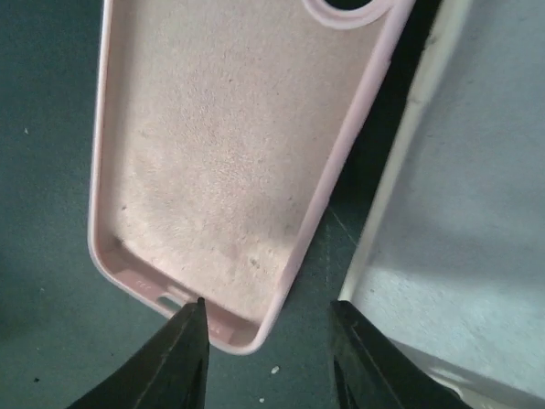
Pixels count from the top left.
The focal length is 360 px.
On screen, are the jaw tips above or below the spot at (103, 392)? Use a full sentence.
The jaw tips appear above the spot at (103, 392) in the picture.
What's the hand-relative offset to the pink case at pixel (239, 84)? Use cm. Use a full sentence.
Travel 0.8 cm to the left, 5.6 cm up and 3.1 cm forward.
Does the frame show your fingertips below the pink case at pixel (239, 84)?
Yes.
